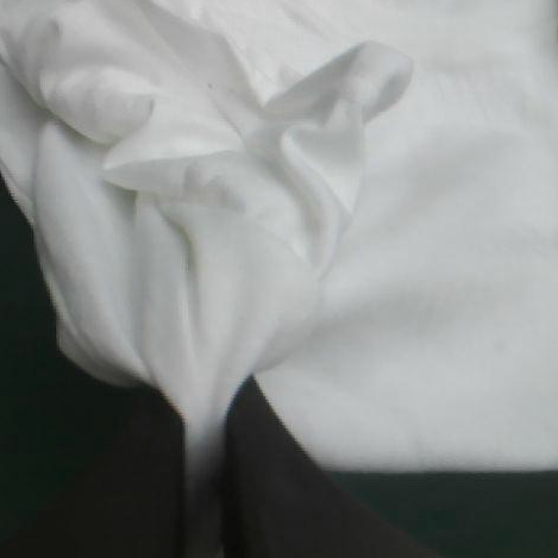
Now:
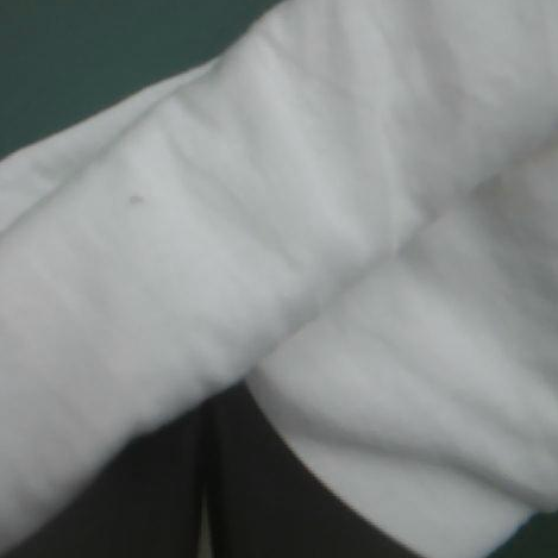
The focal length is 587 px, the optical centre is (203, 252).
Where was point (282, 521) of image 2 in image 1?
on the gripper
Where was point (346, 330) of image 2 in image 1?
out of view
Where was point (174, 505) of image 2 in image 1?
on the gripper
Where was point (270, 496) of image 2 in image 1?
on the gripper
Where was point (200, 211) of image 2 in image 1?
out of view
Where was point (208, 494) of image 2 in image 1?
on the gripper
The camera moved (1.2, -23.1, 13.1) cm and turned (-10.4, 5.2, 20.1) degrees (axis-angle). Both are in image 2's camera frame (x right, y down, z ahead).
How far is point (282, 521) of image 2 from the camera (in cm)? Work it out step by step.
Same point in image 1: it moves with the camera, so can't triangulate
Depth by eye ~ 6.7 cm
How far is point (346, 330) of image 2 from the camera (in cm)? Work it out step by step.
Same point in image 1: out of view, so can't triangulate
Depth by eye ~ 11.7 cm
